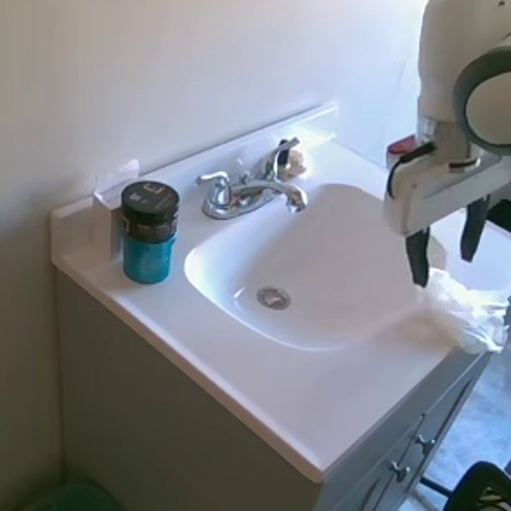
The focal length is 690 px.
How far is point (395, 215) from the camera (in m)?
0.776
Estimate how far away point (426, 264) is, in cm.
84.9
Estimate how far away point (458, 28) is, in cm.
68.1
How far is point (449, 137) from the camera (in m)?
0.745
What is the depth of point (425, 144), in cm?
76.8
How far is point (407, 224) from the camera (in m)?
0.783
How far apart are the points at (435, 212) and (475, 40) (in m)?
0.193
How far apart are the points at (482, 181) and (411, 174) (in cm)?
12.1
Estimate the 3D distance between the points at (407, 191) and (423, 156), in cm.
4.5
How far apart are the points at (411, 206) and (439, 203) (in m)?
0.047
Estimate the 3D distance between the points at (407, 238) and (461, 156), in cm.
12.0
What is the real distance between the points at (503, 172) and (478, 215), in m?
0.059
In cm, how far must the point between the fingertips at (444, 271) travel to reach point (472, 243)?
4.9
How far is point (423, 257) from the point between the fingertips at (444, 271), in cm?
7.2
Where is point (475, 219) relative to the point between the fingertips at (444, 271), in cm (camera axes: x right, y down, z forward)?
3.0, -6.4, -2.8
